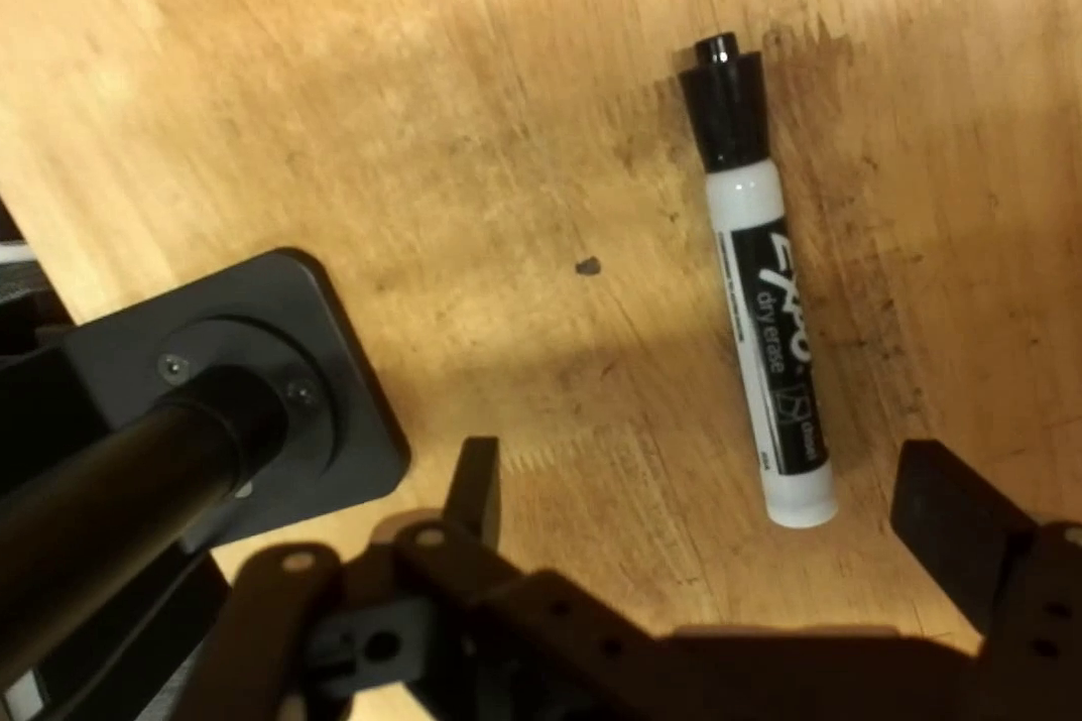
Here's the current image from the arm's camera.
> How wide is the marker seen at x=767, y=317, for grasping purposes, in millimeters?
16 millimeters
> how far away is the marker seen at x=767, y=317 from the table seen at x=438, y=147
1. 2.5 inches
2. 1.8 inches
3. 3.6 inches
3
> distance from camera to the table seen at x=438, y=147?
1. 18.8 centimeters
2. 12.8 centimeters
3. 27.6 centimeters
1
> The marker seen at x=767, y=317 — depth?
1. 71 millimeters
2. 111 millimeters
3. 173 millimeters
3
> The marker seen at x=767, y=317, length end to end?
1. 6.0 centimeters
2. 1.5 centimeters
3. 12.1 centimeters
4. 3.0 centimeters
3
